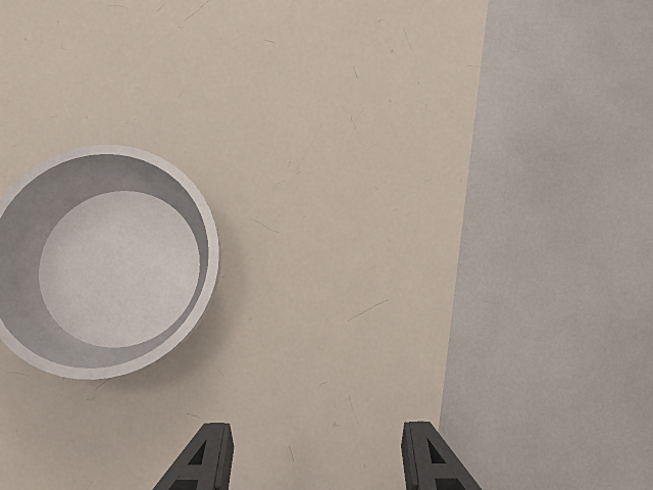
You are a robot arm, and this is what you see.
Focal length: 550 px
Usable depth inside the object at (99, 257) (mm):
21 mm
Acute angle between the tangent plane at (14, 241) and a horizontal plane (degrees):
73°
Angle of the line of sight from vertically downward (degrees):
12°
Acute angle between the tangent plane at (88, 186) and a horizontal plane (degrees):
57°
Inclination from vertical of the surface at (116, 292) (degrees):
90°
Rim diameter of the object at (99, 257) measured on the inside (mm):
75 mm
